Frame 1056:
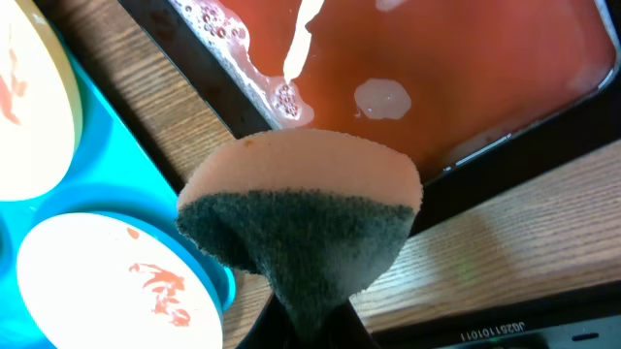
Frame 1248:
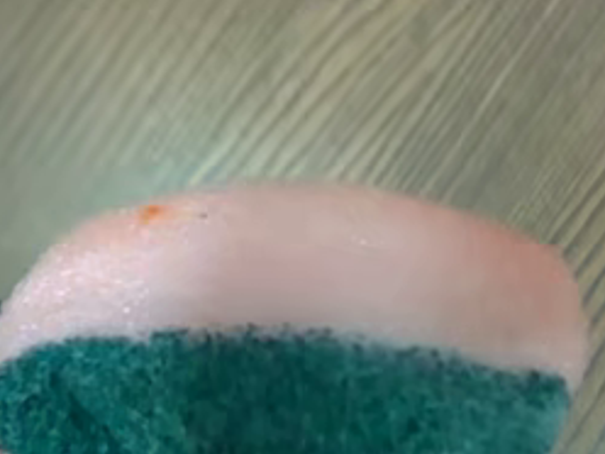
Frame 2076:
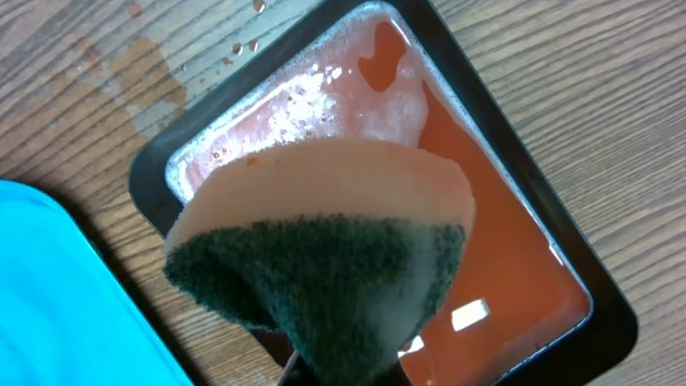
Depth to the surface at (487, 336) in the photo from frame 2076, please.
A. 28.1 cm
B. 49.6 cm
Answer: A
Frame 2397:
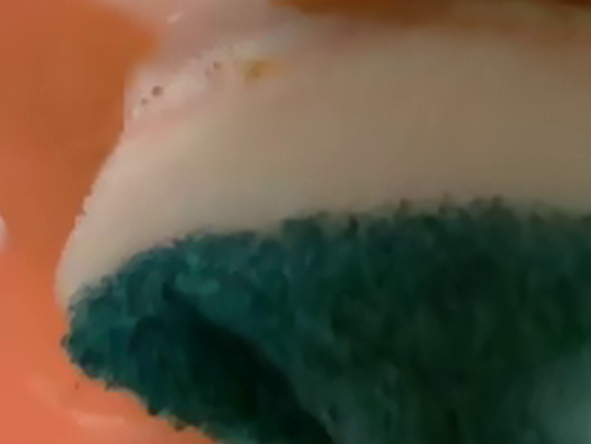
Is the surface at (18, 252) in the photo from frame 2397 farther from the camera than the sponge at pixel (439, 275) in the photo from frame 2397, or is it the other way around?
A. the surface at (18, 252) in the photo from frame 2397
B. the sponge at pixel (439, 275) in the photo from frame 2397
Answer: A
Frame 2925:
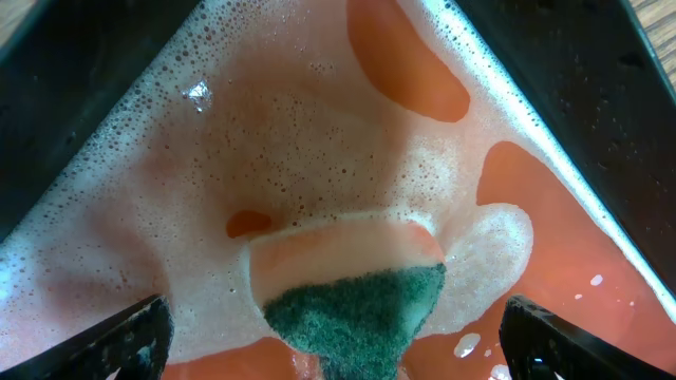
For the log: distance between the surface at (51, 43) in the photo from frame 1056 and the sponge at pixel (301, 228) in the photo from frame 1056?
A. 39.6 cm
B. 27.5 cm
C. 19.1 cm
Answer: C
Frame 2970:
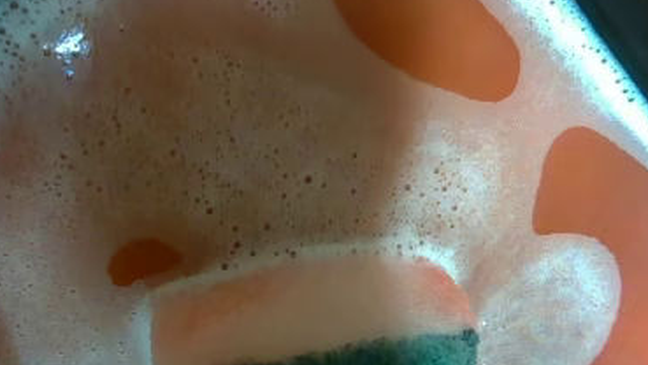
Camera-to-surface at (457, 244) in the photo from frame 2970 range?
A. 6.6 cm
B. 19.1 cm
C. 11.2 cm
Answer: C
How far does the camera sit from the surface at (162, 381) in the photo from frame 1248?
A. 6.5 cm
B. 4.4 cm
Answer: A
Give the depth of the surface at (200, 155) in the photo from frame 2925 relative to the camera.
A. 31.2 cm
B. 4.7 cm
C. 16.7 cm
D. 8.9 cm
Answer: D
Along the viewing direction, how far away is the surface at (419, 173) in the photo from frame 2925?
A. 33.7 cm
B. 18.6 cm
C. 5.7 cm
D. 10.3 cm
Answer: D
